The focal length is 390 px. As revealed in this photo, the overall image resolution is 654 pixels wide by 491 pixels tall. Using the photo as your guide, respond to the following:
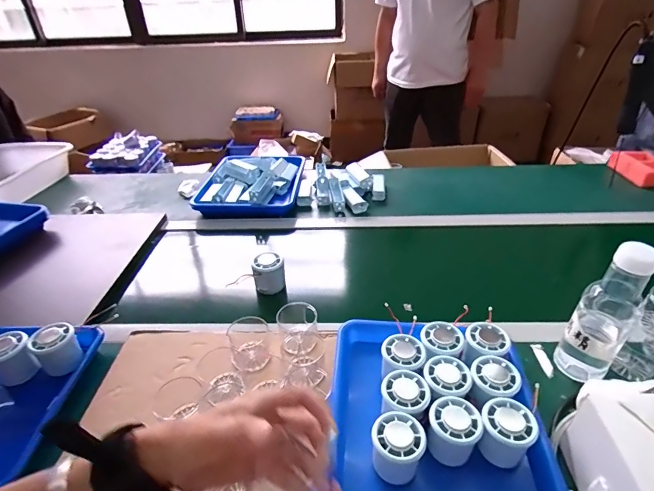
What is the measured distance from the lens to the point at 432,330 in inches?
21.31

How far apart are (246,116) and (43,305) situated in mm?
2187

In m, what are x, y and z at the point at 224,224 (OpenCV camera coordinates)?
(-0.241, -0.049, 0.921)

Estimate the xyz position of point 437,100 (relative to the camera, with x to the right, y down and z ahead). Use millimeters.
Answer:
(533, -696, 1877)

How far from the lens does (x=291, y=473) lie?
0.292 meters

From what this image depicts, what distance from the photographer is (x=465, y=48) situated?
5.618 feet

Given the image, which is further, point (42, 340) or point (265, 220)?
point (265, 220)

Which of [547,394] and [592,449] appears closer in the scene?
[592,449]

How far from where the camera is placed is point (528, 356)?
1.882ft

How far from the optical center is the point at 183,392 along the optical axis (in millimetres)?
492

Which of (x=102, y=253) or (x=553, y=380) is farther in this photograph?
(x=102, y=253)

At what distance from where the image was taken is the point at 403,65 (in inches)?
70.74

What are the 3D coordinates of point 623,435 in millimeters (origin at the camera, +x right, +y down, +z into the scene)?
(280, 180, 370)

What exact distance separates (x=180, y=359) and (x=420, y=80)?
1.663 m

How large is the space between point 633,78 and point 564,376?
2.383 ft

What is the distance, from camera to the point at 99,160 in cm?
165.3

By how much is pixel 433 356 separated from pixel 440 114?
1.665 m

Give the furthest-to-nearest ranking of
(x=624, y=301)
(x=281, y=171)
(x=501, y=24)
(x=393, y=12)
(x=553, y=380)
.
(x=501, y=24)
(x=393, y=12)
(x=281, y=171)
(x=553, y=380)
(x=624, y=301)

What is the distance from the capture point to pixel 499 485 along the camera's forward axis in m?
0.444

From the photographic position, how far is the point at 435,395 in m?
0.463

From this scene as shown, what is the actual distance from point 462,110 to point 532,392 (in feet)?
5.408

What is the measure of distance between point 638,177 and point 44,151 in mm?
1561

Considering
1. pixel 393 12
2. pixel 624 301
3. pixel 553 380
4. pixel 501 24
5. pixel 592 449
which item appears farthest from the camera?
pixel 501 24
